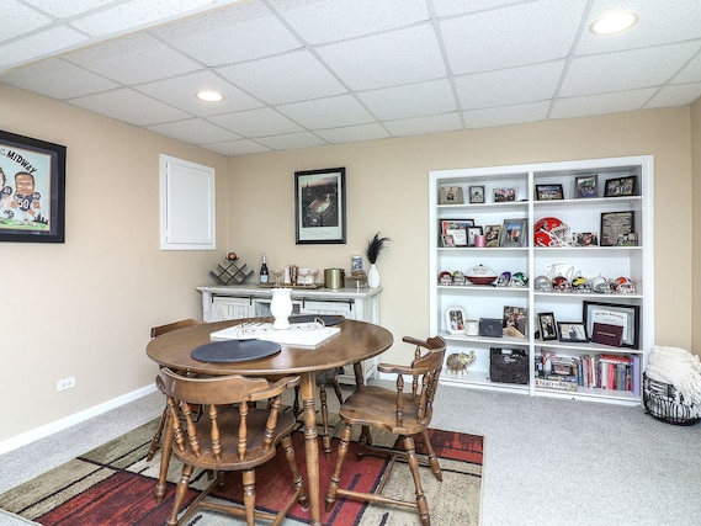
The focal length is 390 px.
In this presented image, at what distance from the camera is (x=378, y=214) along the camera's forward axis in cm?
403

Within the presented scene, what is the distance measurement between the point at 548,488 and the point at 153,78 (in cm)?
339

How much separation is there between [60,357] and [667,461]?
417 centimetres

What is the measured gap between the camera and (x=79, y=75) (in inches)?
95.8

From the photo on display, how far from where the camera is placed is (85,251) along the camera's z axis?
3.06m

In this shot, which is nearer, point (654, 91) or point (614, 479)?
point (614, 479)

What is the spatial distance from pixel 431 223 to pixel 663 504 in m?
2.56

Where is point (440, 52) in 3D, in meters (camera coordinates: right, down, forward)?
(0.51, -1.21, 2.24)

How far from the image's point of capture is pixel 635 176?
3359 mm

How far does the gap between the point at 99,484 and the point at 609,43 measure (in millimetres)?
3747

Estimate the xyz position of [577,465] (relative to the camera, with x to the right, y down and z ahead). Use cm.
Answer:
(137, 122, 237)

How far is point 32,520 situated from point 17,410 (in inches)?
42.3

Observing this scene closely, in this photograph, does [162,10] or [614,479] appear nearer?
[162,10]

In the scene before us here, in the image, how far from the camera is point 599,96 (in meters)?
2.93

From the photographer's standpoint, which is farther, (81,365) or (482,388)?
(482,388)

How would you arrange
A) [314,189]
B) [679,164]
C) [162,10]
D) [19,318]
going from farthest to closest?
[314,189] > [679,164] > [19,318] > [162,10]

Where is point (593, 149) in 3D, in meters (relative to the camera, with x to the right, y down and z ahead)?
(2.09, -0.98, 3.38)

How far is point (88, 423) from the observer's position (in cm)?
297

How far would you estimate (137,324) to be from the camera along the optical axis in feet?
11.5

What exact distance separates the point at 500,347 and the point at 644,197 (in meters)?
1.77

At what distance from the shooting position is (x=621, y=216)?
11.2 ft

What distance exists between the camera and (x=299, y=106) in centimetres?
304

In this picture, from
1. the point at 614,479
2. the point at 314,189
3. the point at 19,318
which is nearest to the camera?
the point at 614,479
